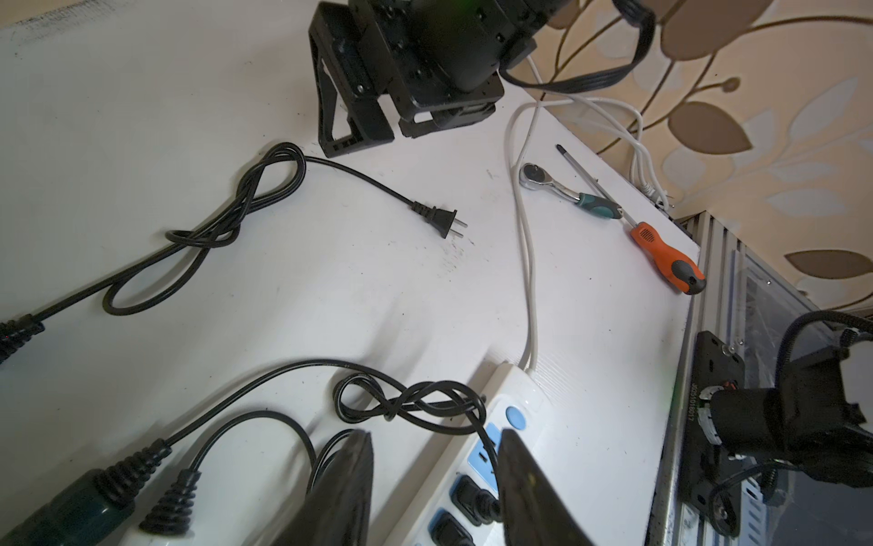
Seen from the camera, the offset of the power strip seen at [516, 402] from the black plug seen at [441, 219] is 6.2 cm to the right, 15.4 cm down and 6.1 cm back.
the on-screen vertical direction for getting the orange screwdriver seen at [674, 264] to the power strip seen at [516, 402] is down
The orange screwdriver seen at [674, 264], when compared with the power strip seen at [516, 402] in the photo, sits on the right.
